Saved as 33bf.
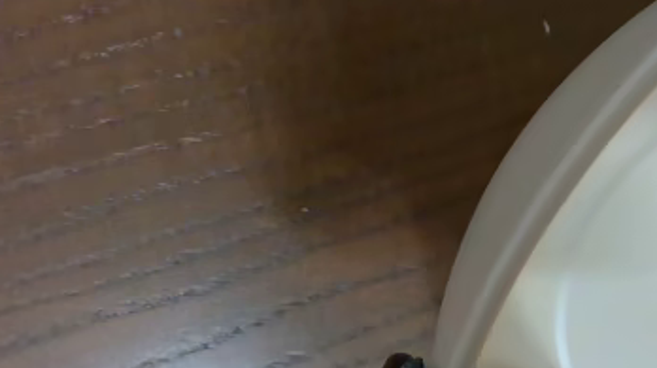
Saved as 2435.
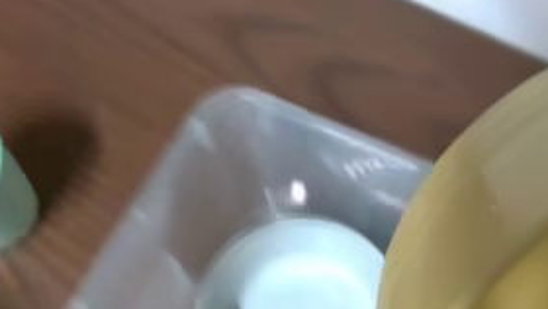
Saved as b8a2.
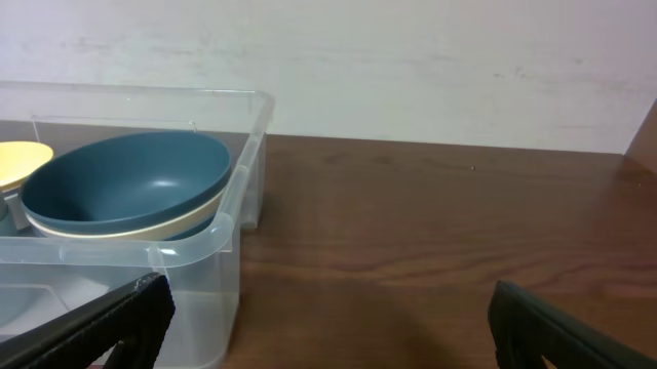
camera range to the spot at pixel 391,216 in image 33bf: 0.128 m.
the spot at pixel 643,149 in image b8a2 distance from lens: 0.573 m.
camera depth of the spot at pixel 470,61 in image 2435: 0.498 m.
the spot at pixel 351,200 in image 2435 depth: 0.369 m.
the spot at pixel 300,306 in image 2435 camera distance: 0.391 m.
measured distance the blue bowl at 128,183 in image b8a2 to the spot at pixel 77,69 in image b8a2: 0.355 m.
